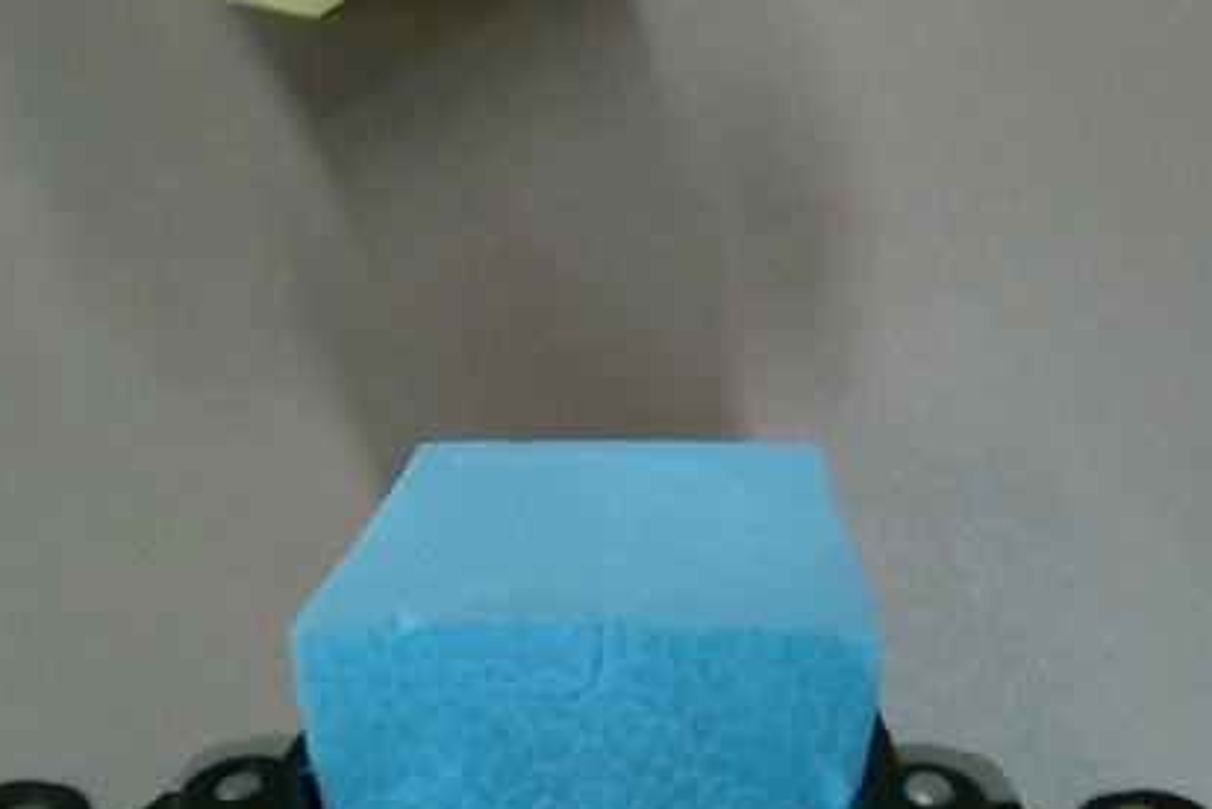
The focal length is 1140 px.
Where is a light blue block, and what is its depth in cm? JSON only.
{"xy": [592, 663], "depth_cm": 11.1}
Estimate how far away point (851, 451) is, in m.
0.212
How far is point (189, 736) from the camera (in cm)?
22.6
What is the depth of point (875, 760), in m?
0.122
